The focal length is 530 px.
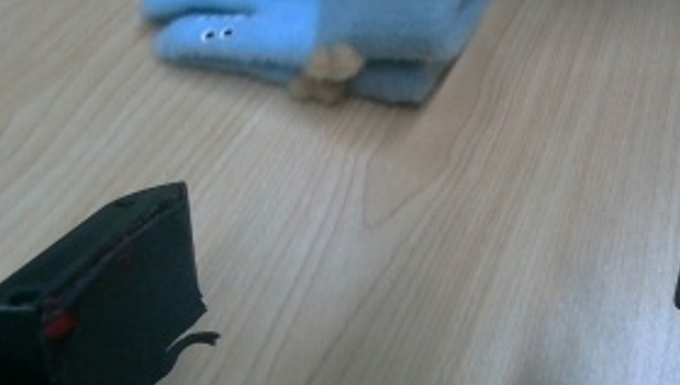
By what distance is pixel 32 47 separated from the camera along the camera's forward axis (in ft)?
0.697

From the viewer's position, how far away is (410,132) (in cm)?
16.9

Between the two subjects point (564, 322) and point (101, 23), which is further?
point (101, 23)

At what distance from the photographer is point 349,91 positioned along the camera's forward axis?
180 mm

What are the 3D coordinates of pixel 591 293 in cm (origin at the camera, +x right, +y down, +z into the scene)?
(6.4, 2.6, 13.0)

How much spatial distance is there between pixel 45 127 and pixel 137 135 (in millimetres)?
33

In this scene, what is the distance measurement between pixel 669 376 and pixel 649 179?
0.198 ft

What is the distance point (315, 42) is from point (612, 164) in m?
0.101

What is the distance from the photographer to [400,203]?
0.500ft

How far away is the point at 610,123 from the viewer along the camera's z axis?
16.5 centimetres

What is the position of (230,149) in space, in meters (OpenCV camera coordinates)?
(-0.034, -0.014, 0.171)

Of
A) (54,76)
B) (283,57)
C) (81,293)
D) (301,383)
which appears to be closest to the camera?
(81,293)

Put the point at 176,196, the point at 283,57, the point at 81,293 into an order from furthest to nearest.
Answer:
the point at 283,57, the point at 176,196, the point at 81,293

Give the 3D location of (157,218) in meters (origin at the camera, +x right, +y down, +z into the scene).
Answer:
(-0.027, 0.004, 0.082)

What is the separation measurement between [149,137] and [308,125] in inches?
2.03

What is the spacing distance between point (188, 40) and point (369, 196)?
0.091m

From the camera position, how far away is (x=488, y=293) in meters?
0.133

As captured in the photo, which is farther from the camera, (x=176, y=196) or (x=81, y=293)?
(x=176, y=196)

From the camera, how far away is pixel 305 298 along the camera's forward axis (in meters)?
0.137

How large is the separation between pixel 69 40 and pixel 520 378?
202 mm

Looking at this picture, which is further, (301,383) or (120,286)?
(301,383)

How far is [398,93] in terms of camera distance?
0.169 meters

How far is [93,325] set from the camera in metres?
0.069
